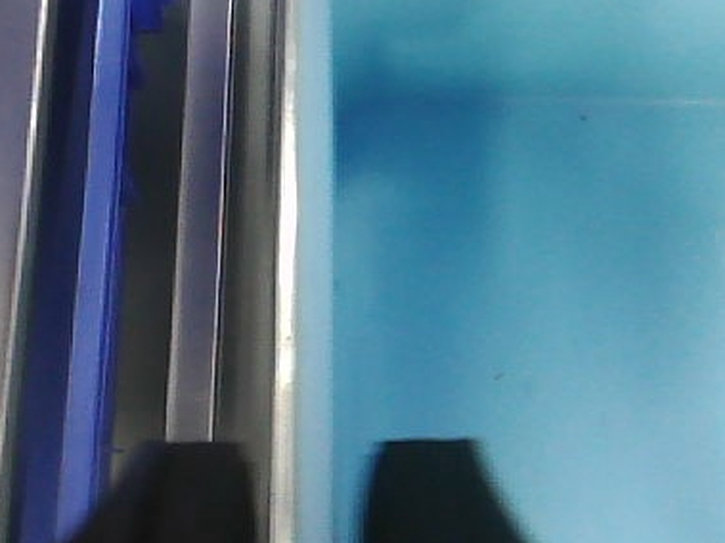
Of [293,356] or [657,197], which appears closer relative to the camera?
[293,356]

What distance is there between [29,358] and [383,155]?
0.302 ft

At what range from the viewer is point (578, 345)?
20.9cm

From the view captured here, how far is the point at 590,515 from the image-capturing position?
206mm

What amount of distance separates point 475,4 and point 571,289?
0.072 m

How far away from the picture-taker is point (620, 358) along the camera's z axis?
0.209 m

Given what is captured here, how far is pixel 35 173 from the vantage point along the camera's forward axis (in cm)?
19.8

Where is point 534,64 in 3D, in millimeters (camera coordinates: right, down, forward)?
(40, -49, 223)

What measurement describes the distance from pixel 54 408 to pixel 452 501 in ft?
0.398

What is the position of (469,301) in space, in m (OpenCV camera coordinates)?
(0.023, 0.006, 0.211)

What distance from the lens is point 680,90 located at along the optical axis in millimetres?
226

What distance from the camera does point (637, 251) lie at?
0.216 metres

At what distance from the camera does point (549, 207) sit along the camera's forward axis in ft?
0.721

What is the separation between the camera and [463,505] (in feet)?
0.319

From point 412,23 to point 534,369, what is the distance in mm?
87

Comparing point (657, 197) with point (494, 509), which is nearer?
point (494, 509)

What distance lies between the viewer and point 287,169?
11.6cm

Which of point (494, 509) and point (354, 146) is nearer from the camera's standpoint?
point (494, 509)

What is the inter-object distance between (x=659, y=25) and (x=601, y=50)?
17 millimetres

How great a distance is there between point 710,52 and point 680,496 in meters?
0.101

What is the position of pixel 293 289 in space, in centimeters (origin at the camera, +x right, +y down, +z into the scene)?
(-0.8, 0.2, 11.1)
